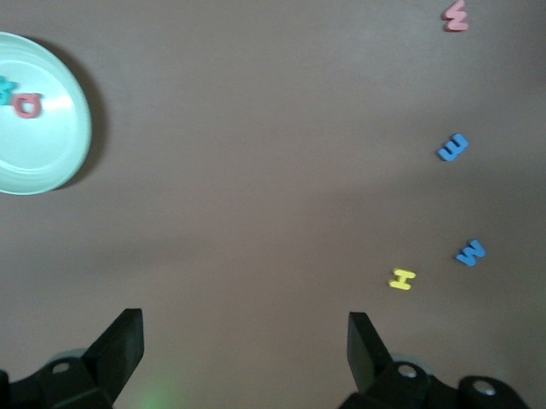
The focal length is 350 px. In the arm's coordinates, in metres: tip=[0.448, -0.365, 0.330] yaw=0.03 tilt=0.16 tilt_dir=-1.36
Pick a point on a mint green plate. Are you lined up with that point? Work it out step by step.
Mint green plate: pixel (28, 156)
Where the gripper would land: (253, 183)
Offset right in the image ≈ -0.299 m
Offset up in the image ≈ 0.048 m
Image right, in the arm's axes = (cos(yaw), sin(yaw)) = (cos(0.03), sin(0.03)) = (1.000, 0.030)
Image up, in the arm's axes = (-sin(yaw), cos(yaw)) = (-0.030, 1.000)
Move = offset right × image right + offset up × image up = -0.299 × (1.000, 0.030) + 0.048 × (-0.030, 1.000) = (-0.300, 0.039) m
Target = tip + move = (0.448, -0.365) + (-0.300, 0.039) = (0.148, -0.326) m
Distance to move = √((-0.300)² + 0.039²) = 0.303 m
Lined up (within 0.02 m)? 0.303 ≥ 0.02, so no
